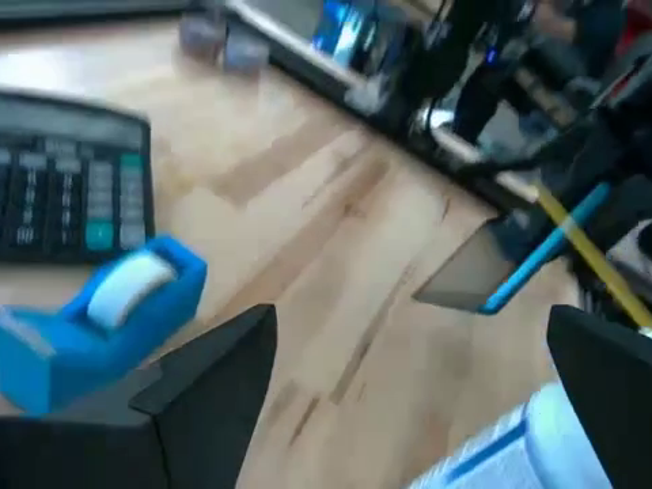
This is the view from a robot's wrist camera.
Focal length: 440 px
(1) how far away is the spot at pixel (395,448) from the camera in this shot
Solution: approx. 0.325 m
(2) The spot at pixel (454,323) — depth?
Solution: approx. 0.452 m
(3) From where this photo was taken, how far away is the spot at pixel (319,428)?
Solution: approx. 0.315 m
